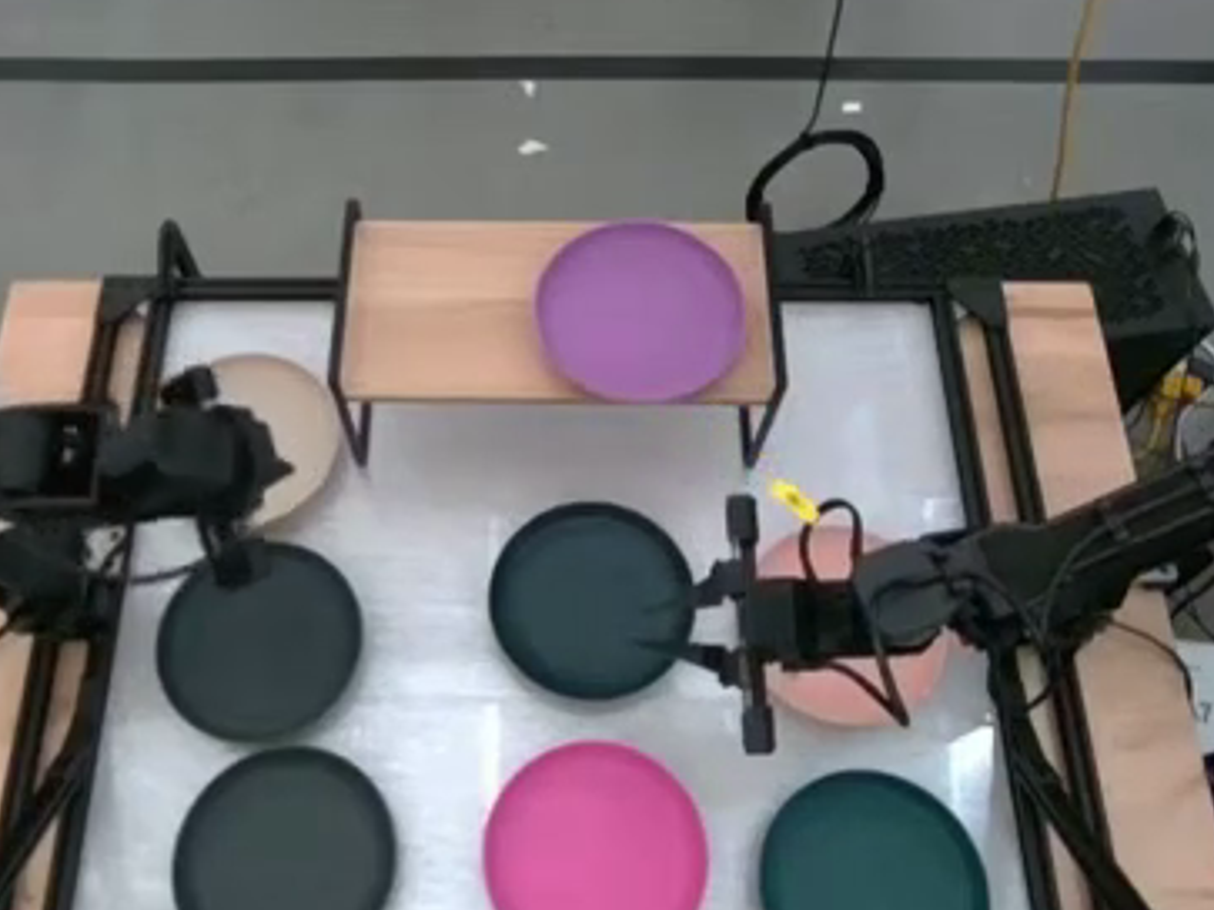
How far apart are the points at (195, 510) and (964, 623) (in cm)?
57.0
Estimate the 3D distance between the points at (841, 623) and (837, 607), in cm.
1.1
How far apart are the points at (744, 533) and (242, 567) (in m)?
0.390
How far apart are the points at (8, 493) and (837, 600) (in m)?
0.565
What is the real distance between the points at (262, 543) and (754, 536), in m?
0.387
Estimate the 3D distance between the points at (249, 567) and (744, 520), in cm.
38.6
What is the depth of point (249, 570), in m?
0.841
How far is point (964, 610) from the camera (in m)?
0.700
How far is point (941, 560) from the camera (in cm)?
66.1
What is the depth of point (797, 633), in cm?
67.3
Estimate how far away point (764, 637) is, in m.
0.682
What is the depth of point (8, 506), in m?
0.714
